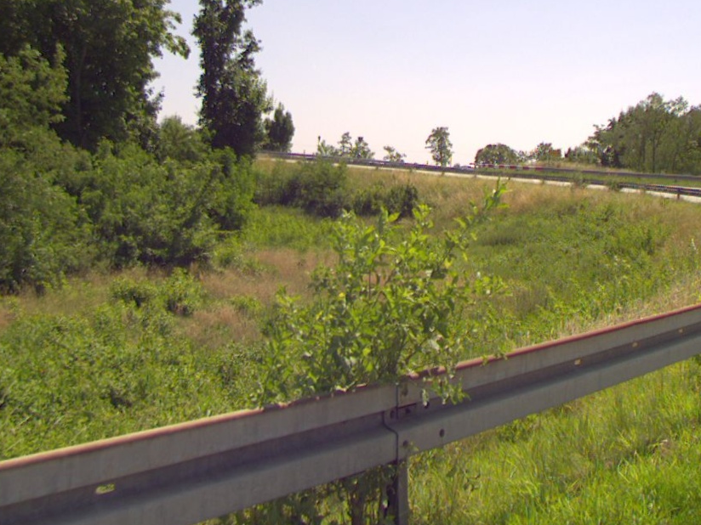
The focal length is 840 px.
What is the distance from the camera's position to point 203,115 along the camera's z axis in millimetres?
53227

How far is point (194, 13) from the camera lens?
176ft

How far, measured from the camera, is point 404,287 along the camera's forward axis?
30835 mm

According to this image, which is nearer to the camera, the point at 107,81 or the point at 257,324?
the point at 257,324

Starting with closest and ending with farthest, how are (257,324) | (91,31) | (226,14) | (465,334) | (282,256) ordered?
(465,334)
(257,324)
(282,256)
(91,31)
(226,14)

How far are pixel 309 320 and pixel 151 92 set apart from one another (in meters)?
32.3

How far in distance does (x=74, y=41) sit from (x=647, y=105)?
48838 millimetres

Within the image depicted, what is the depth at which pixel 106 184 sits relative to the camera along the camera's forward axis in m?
32.1

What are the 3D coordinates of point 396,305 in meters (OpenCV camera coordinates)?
(1.25, 1.13, 23.88)

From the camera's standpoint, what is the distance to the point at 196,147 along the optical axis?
4558 cm

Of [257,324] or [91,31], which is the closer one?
[257,324]

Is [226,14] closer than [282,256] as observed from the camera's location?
No

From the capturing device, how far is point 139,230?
32.3 meters

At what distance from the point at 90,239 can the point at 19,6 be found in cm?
1813

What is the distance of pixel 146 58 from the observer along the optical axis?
3880 cm

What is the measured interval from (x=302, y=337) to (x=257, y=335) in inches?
41.4

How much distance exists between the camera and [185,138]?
151 feet

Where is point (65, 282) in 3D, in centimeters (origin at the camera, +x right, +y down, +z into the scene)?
(-935, 63, 2767)

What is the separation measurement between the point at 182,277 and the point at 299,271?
8531 mm

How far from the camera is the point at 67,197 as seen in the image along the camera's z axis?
3184 centimetres

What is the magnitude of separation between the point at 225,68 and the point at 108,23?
15.4 meters

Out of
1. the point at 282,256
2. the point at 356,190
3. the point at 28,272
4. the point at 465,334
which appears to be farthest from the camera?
the point at 356,190

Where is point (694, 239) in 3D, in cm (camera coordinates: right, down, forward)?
(989, -65, 2458)
